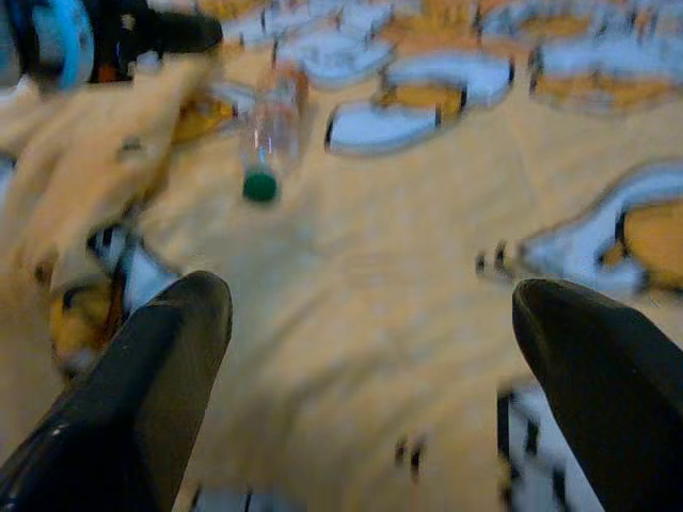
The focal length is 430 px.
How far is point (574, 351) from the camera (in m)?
0.079
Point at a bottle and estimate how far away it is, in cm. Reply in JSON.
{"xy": [269, 148], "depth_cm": 40.2}
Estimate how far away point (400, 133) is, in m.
0.416
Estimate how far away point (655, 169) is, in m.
0.351
